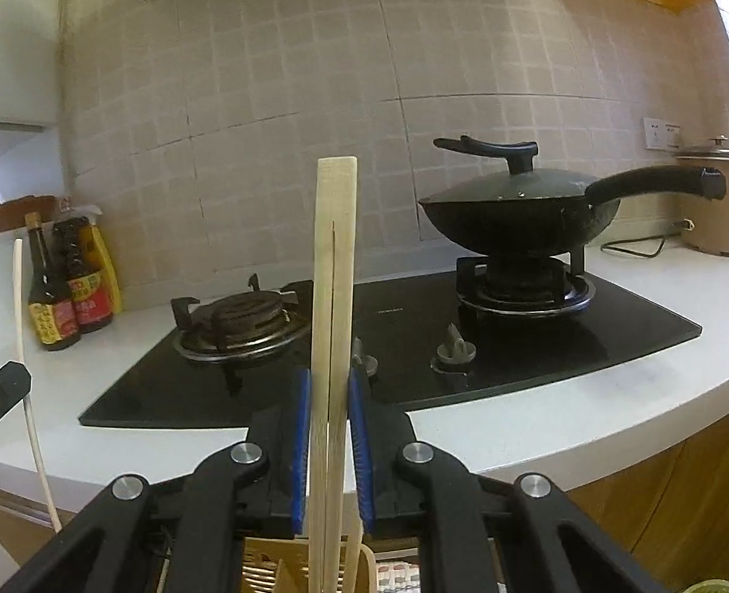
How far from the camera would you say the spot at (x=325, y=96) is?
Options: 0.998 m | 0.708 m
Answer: 0.708 m
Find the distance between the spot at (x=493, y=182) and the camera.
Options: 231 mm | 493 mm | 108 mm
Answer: 493 mm
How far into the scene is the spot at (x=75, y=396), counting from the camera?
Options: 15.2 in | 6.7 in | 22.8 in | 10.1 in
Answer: 15.2 in
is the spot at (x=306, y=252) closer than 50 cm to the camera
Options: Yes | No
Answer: No
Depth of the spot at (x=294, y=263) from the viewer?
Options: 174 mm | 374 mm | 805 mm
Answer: 805 mm
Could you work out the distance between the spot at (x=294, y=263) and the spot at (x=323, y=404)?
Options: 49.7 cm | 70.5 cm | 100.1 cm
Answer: 70.5 cm
